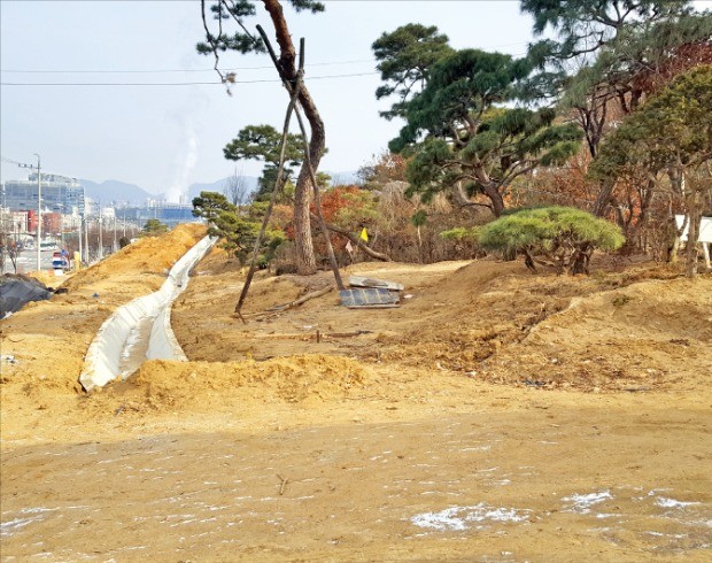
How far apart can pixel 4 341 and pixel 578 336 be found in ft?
22.5

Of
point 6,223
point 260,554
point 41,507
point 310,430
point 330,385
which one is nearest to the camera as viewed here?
point 260,554

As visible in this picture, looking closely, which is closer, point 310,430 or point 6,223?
point 310,430

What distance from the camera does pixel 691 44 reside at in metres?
10.3

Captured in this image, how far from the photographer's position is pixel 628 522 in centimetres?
235

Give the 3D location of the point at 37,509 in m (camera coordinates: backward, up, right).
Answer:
(-3.45, -1.36, -1.90)

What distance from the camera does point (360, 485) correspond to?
3113 millimetres

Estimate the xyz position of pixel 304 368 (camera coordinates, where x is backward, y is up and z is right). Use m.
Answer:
(-5.39, -0.81, -0.48)

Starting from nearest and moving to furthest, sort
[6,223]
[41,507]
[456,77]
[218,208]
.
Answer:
[41,507]
[456,77]
[218,208]
[6,223]

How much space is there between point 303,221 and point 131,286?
22.8 feet

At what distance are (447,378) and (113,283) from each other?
15.9 meters

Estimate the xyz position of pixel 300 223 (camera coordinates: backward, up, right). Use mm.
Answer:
(-14445, 1451, -1393)

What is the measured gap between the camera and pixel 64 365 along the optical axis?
660 centimetres

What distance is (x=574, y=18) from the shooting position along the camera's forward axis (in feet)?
37.8

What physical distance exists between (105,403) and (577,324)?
186 inches

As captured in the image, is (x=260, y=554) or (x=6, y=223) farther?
(x=6, y=223)

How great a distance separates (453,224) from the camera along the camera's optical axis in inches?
700

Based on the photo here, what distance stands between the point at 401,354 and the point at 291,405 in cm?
177

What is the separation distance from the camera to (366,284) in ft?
36.4

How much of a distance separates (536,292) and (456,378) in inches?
135

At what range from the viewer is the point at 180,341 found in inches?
344

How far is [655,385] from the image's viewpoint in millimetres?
4438

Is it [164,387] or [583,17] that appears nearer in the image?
[164,387]
